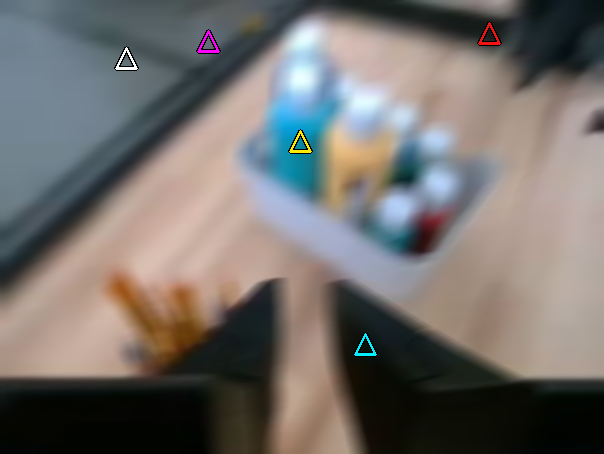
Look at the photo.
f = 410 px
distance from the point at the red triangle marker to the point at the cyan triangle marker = 0.7 m.
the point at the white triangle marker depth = 2.1 m.
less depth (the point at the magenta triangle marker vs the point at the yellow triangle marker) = The point at the yellow triangle marker.
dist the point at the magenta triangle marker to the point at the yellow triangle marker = 2.2 m.
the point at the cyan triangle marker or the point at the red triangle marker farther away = The point at the red triangle marker.
